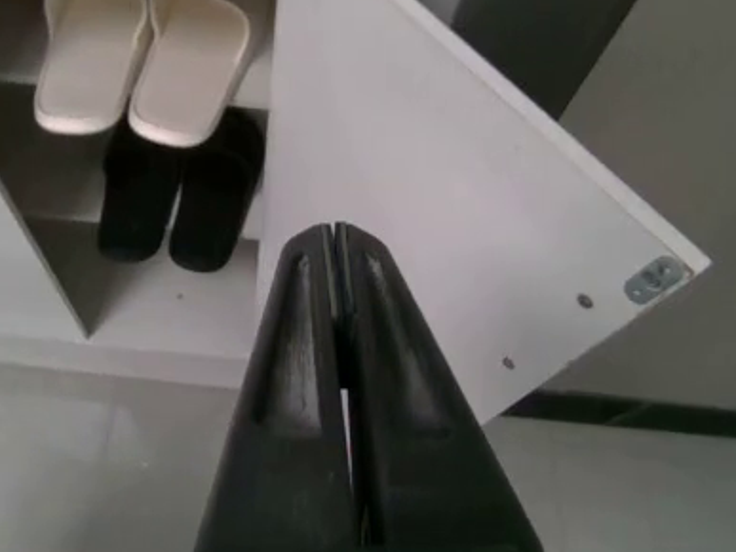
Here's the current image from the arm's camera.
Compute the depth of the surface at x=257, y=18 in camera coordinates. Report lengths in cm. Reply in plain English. In this image, the depth of the surface at x=257, y=18 is roughly 55.4 cm.
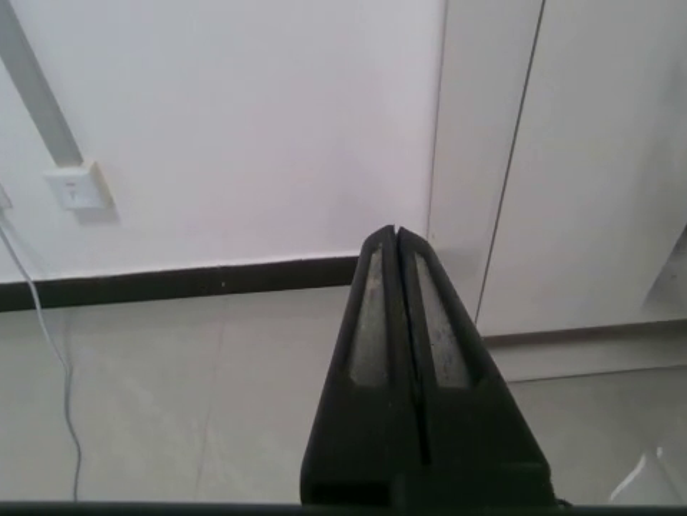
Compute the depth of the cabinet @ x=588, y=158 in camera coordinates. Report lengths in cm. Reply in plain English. In this image, the depth of the cabinet @ x=588, y=158 is roughly 46.0 cm.
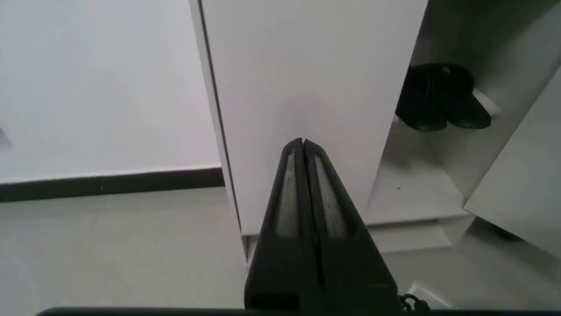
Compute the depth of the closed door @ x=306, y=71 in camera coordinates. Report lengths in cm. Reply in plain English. In this image, the depth of the closed door @ x=306, y=71 is roughly 32.8 cm.
